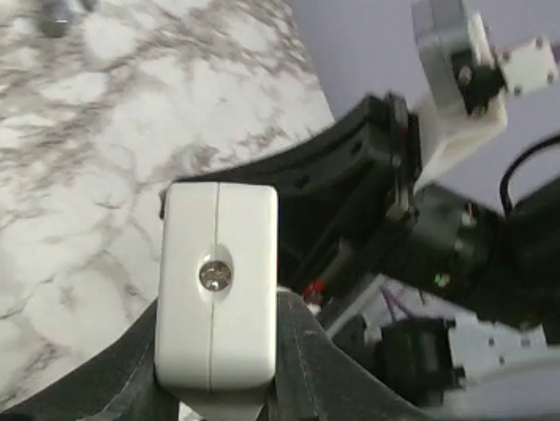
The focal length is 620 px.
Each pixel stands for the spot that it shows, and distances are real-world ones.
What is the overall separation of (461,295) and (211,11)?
0.50 m

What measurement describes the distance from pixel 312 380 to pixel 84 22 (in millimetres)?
507

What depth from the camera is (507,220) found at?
0.31 meters

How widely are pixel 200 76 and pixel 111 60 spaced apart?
0.12 meters

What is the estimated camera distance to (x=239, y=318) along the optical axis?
0.10 m

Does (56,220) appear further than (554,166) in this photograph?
No

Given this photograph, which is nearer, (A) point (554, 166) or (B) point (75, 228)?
(B) point (75, 228)

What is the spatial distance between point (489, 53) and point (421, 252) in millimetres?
101

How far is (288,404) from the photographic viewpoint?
0.276 ft

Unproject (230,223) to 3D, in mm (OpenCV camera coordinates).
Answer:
(-8, 2, 104)

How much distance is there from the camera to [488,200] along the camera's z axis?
85.0cm

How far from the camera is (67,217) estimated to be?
0.46 metres

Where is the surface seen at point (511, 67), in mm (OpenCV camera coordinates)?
(90, -55, 245)

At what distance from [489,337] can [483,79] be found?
1.270 feet

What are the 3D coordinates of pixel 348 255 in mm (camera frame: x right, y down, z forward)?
(33, 22, 301)

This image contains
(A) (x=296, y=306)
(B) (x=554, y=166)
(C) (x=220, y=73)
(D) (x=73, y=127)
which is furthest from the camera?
(B) (x=554, y=166)

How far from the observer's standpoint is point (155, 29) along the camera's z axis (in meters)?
0.61

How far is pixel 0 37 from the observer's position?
0.45m

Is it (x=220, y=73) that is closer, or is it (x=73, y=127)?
(x=73, y=127)

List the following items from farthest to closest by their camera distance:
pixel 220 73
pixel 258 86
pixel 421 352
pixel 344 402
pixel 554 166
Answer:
1. pixel 554 166
2. pixel 258 86
3. pixel 220 73
4. pixel 421 352
5. pixel 344 402

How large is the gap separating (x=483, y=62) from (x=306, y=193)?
97 mm

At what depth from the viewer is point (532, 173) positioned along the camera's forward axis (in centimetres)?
81.4

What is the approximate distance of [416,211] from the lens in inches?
11.01
